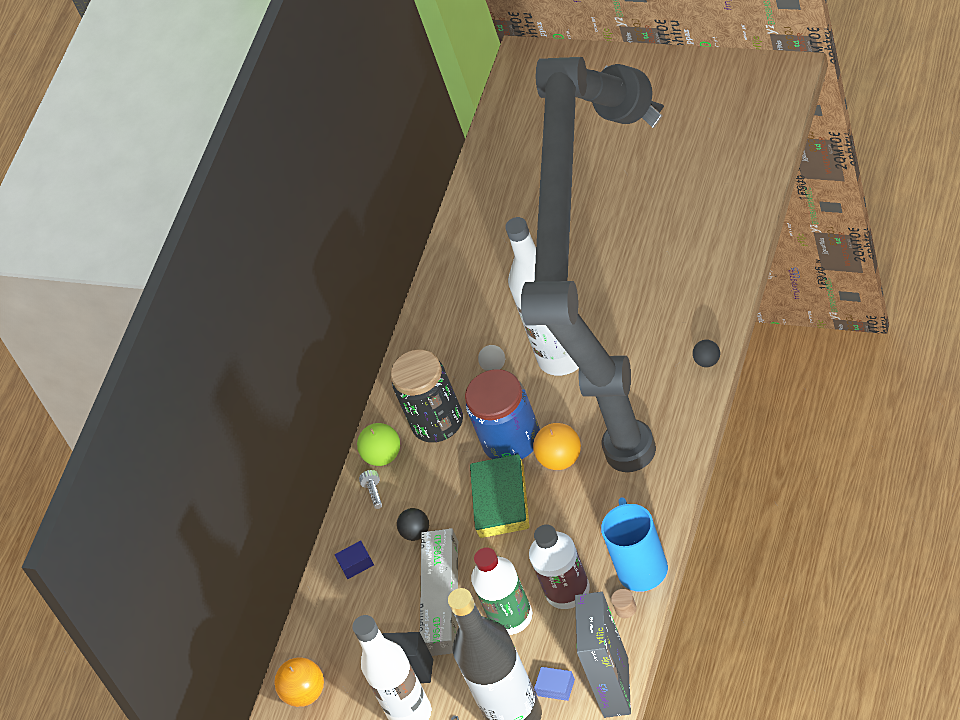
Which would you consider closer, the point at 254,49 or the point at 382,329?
the point at 254,49

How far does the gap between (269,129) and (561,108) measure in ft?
1.590

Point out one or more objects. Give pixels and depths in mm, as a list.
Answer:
- ball [412,524]: 3691 mm
- box [438,590]: 3622 mm

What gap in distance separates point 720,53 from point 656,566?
0.967 metres

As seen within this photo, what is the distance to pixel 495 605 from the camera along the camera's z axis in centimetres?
353.5

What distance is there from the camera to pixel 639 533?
11.785 feet

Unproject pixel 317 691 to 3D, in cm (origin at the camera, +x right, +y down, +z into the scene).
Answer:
(-22.0, 44.9, 357.6)

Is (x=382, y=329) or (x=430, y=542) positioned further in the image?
(x=382, y=329)

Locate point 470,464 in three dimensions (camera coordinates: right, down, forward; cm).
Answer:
(-1.3, 14.8, 374.7)

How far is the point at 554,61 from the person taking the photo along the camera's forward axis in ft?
12.056

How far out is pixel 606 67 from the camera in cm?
381.7

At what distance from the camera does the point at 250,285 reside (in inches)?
150.91

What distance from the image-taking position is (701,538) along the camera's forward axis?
449.0cm

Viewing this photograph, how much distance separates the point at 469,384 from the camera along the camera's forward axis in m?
3.714

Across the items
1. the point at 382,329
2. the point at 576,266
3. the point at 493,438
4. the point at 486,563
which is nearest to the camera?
the point at 486,563

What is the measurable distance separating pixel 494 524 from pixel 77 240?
1.042 metres

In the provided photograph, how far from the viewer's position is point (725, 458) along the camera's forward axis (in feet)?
15.011

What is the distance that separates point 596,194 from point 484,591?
779 millimetres
